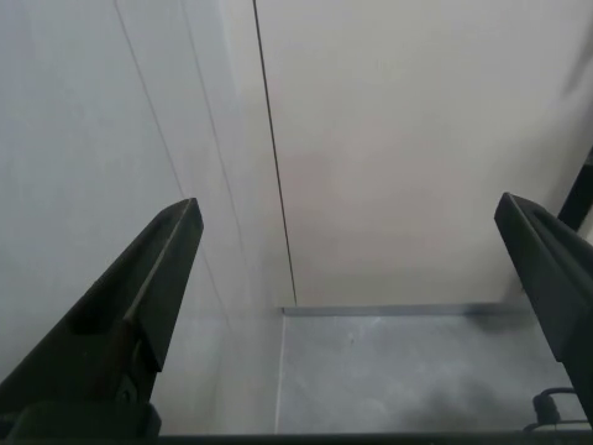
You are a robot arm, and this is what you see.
[INFO] the surface at [85, 366] distance to camera: 7 centimeters
[INFO] the surface at [117, 211] camera range: 19 centimeters
[INFO] depth of the surface at [493, 419]: 66 centimeters
[INFO] Euclidean the surface at [470, 230]–the surface at [172, 104]: 47 centimeters
[INFO] closer: the surface at [172, 104] or the surface at [27, 199]: the surface at [27, 199]
